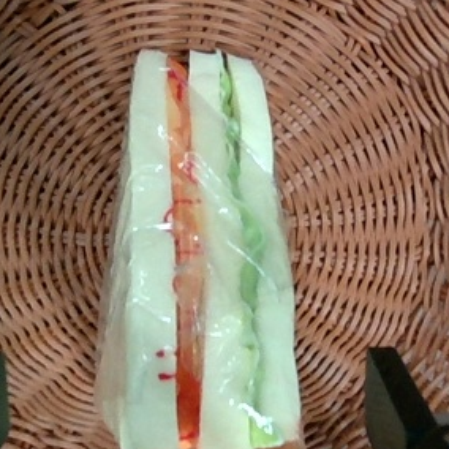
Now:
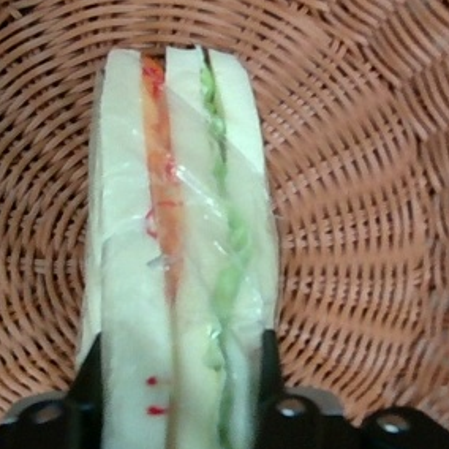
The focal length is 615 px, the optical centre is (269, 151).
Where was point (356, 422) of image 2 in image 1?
[360, 382]
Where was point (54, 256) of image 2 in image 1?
[93, 231]
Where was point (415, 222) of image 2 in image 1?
[417, 204]
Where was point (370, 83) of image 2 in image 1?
[381, 78]
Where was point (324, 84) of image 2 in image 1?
[340, 79]
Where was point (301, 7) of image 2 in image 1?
[320, 7]
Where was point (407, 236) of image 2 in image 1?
[410, 217]
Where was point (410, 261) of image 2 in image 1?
[412, 240]
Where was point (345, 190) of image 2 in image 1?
[356, 175]
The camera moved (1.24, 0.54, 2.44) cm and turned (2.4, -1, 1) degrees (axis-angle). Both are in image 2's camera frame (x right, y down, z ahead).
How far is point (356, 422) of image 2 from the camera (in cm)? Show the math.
Match in image 1: (360, 382)
Lens distortion: small
Without the rotation = (360, 382) rotated by (-2.4, 1, -1) degrees = (377, 411)
Shift in x = 377 - 356 = 21 px
Pixels from centre = 377 - 269 = 108 px
Depth = (focal length × move right - pixels from centre × move ahead) / shift = (615 × 1.24 - 108 × 2.44) / 21 = (762.6 - 263.52) / 21 = 499.08 / 21 = 23.8 cm
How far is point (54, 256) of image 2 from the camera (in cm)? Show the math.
Match in image 1: (93, 231)
Lens distortion: small
Without the rotation = (93, 231) rotated by (-2.4, 1, -1) degrees = (105, 260)
Shift in x = 105 - 54 = 51 px
Pixels from centre = 105 - 269 = -164 px
Depth = (focal length × move right - pixels from centre × move ahead) / shift = (615 × 1.24 - (-164) × 2.44) / 51 = (762.6 - (-400.16)) / 51 = 1162.76 / 51 = 22.8 cm
